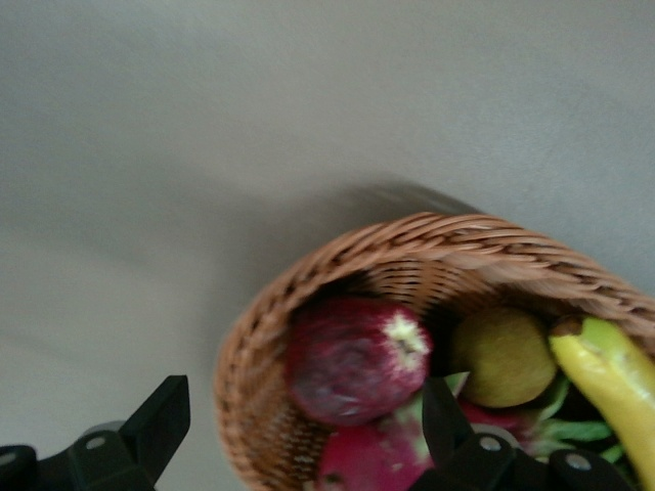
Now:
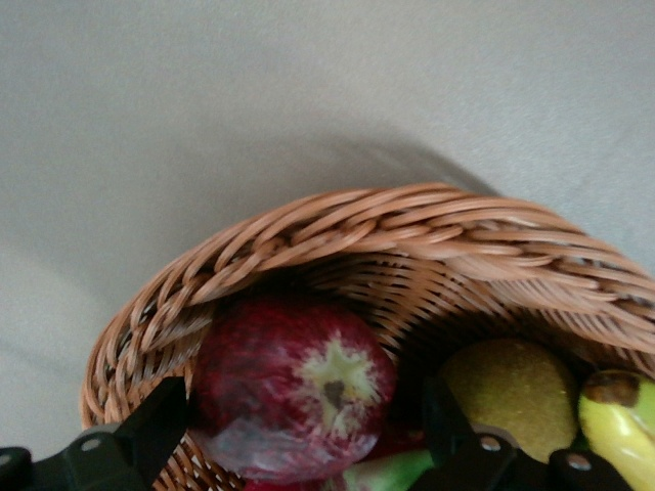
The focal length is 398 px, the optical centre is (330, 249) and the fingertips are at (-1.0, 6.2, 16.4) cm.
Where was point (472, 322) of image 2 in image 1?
[470, 301]
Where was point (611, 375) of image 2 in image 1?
[566, 318]
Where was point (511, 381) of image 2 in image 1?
[499, 333]
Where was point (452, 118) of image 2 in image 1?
[429, 162]
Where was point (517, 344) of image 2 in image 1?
[502, 309]
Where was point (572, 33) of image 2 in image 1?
[497, 96]
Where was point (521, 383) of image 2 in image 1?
[506, 333]
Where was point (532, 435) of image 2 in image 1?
[519, 367]
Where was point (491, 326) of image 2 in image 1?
[484, 302]
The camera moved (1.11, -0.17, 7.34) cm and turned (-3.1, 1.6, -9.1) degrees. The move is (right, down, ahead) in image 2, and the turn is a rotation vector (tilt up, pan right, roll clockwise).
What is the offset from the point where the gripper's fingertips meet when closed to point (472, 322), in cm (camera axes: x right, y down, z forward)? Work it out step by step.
Same point in image 1: (470, 301)
Lens distortion: small
Corrected for the turn = (470, 301) rotated by (3.1, -1.6, 9.1) degrees = (449, 299)
Shift in x = 449 - 472 = -23 px
Pixels from centre = 449 - 330 = 119 px
Depth = (focal length * move right - pixels from centre * move ahead) / shift = (398 * 1.11 - 119 * 7.34) / (-23) = (441.78 - 873.46) / (-23) = -431.68 / (-23) = 18.8 cm
Right of the camera = (x - centre x) * depth / focal length = (472 - 330) * 18.8 / 398 = 6.7 cm
Down from the camera = (y - centre y) * depth / focal length = (322 - 249) * 18.8 / 398 = 3.4 cm
Offset = (right, down, depth) - fingertips = (6.7, 3.4, 18.8) - (-1.0, 6.2, 16.4) = (7.7, -2.8, 2.4) cm
Would the fingertips close on that exact spot? no
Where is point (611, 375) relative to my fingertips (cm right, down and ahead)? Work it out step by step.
Same point in image 1: (566, 318)
Lens distortion: small
Corrected for the turn = (566, 318) rotated by (3.1, -1.6, 9.1) degrees = (537, 330)
Shift in x = 537 - 611 = -74 px
Pixels from centre = 537 - 330 = 207 px
Depth = (focal length * move right - pixels from centre * move ahead) / shift = (398 * 1.11 - 207 * 7.34) / (-74) = (441.78 - 1519.38) / (-74) = -1077.6 / (-74) = 14.6 cm
Right of the camera = (x - centre x) * depth / focal length = (611 - 330) * 14.6 / 398 = 10.3 cm
Down from the camera = (y - centre y) * depth / focal length = (375 - 249) * 14.6 / 398 = 4.6 cm
Offset = (right, down, depth) - fingertips = (10.3, 4.6, 14.6) - (-1.0, 6.2, 16.4) = (11.3, -1.6, -1.8) cm
Would the fingertips close on that exact spot? no
